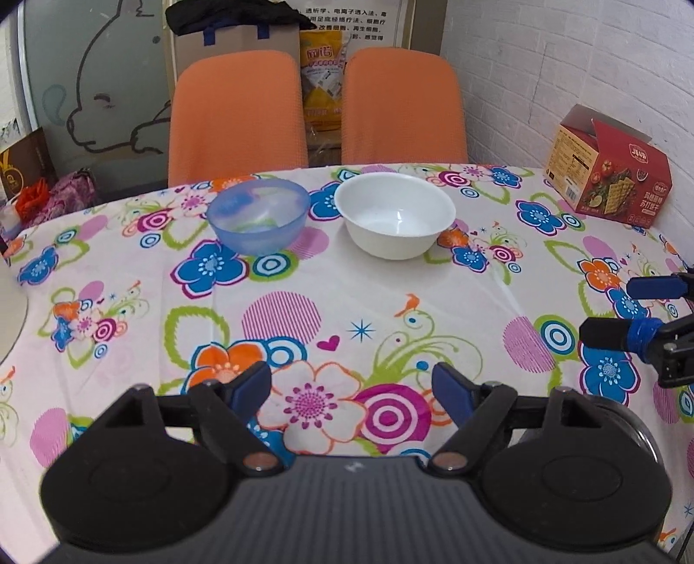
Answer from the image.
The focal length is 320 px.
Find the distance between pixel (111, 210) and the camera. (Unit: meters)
~0.353 m
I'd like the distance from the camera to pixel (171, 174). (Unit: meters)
~0.711 m
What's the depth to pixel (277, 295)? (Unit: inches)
~10.6 in
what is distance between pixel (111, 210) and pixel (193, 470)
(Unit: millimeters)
~465 mm
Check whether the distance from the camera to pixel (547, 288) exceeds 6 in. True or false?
True
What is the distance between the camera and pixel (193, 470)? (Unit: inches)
~2.0 in
